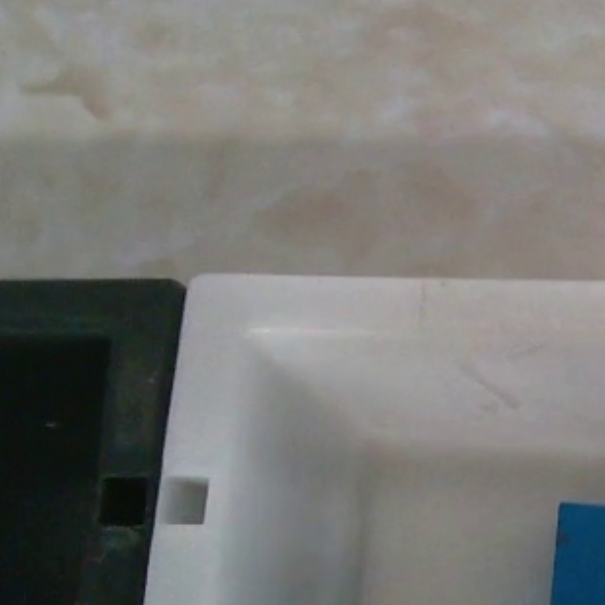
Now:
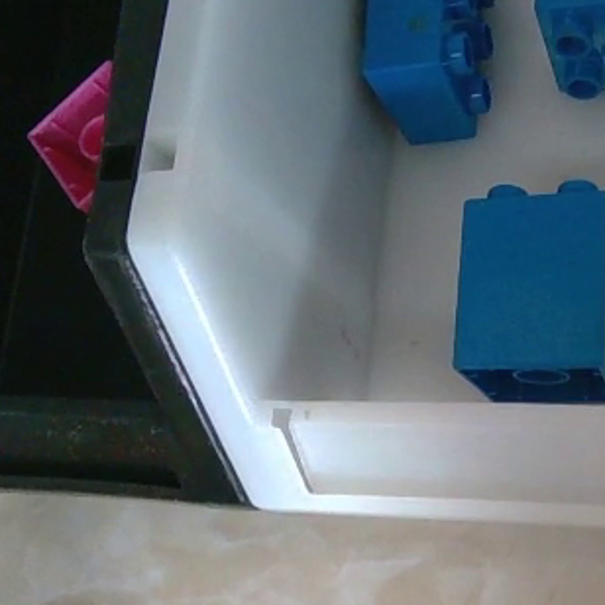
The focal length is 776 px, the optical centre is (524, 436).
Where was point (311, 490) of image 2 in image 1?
out of view
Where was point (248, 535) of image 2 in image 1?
out of view
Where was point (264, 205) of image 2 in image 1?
out of view
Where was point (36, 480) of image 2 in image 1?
out of view
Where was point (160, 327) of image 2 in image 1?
out of view
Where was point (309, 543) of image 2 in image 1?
out of view
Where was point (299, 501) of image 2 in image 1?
out of view
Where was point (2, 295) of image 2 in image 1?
out of view
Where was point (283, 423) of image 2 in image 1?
out of view
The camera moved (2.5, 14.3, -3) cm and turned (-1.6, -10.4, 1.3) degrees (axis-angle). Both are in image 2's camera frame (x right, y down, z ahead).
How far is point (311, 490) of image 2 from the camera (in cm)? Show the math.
Same point in image 1: out of view, so can't triangulate
Depth by eye ≈ 16.5 cm
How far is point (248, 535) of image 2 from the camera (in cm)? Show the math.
Same point in image 1: out of view, so can't triangulate
Depth by eye ≈ 20.4 cm
